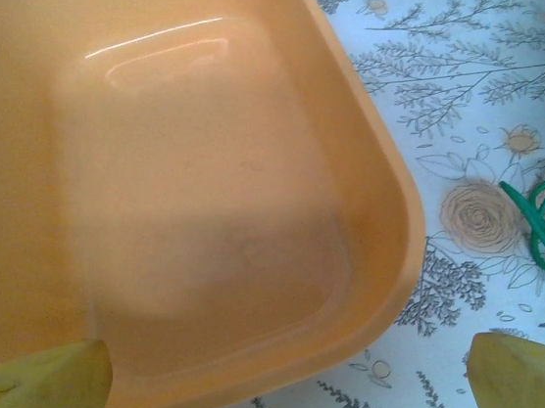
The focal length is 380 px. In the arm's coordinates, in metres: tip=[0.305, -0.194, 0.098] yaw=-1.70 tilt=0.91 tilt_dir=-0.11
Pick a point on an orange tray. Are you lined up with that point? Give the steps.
Orange tray: at (405, 211)
Where the gripper would land if lowered straight down: (290, 363)
Gap right in the picture ≈ 0.038 m
Gap up in the picture ≈ 0.045 m
Picture right, in the arm's axes = (cos(yaw), sin(yaw)) = (cos(-1.70), sin(-1.70)) = (-0.129, -0.992)
Picture up, in the arm's axes = (-sin(yaw), cos(yaw)) = (0.992, -0.129)
Move = gap right · picture right + gap up · picture up = 0.038 · (-0.129, -0.992) + 0.045 · (0.992, -0.129) = (0.040, -0.044) m
Target = tip + move = (0.305, -0.194) + (0.040, -0.044) = (0.345, -0.238) m
Distance to move = √(0.040² + (-0.044)²) = 0.059 m
Lined up (within 0.02 m)? 0.059 ≥ 0.02, so no
